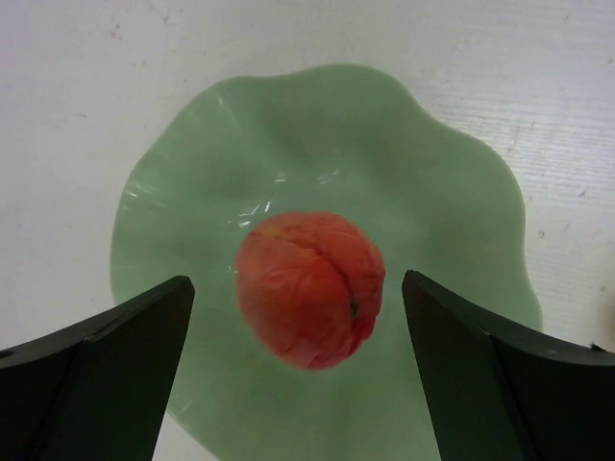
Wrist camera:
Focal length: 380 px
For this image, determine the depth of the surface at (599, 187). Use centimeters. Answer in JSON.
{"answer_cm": 20.4}
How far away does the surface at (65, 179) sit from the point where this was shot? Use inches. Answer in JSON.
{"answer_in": 11.8}
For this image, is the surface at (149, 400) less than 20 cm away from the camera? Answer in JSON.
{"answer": true}
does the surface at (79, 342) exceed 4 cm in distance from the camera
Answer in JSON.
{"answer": true}
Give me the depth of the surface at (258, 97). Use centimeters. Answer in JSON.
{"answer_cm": 19.5}
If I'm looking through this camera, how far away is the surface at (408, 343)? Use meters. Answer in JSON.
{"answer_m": 0.232}
